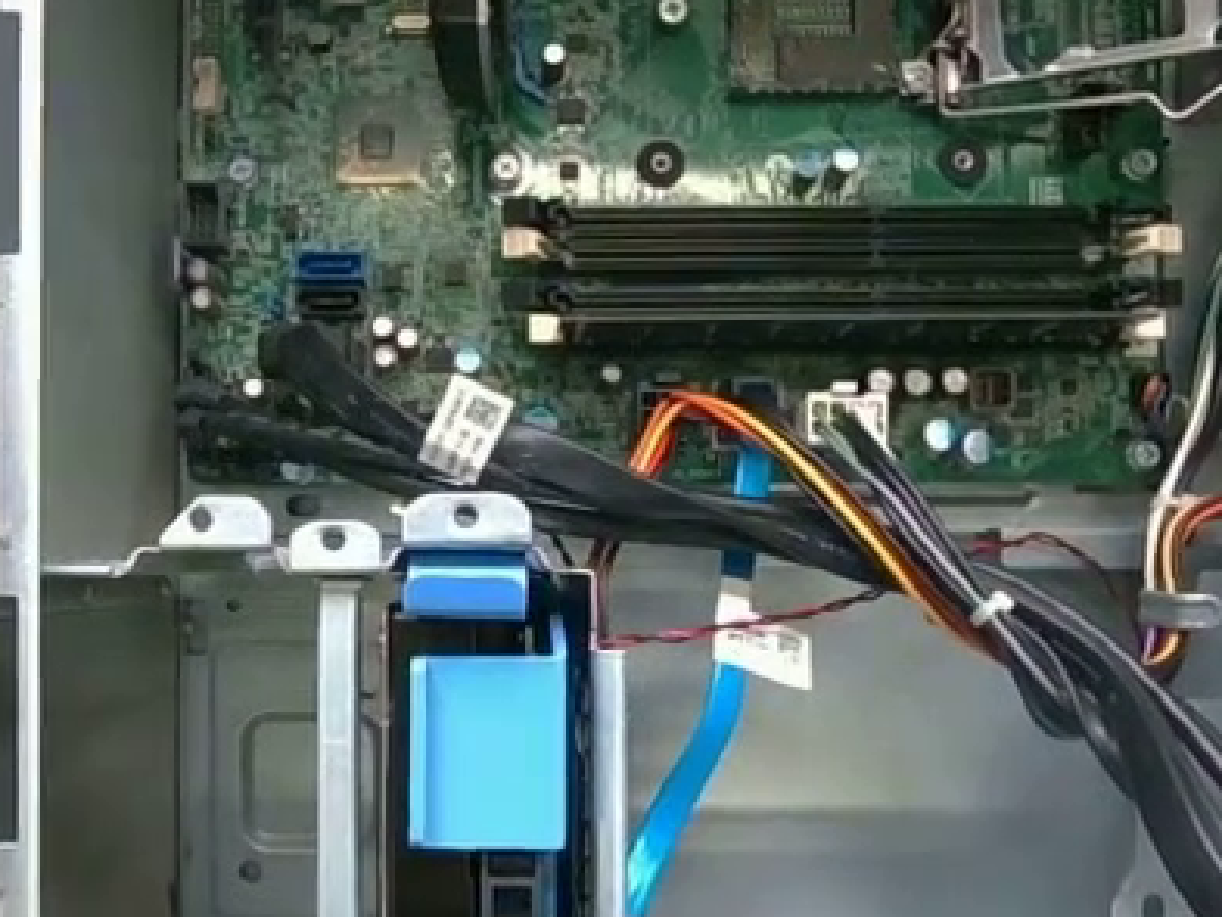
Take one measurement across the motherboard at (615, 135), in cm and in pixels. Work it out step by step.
Actual span ≈ 24.2 cm
Opposite edges: (185, 135), (1161, 135)
Span in the image = 1161 - 185 = 976 px
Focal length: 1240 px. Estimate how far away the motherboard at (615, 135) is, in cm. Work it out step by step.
Distance from the camera = focal length × actual span / span in the image = 1240 × 24.2 / 976 = 30.7 cm
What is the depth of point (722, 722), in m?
0.252
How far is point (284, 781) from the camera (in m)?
0.322
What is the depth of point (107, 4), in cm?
25.1
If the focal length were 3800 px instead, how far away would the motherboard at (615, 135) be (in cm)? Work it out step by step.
Distance from the camera = focal length × actual span / span in the image = 3800 × 24.2 / 976 = 94.2 cm
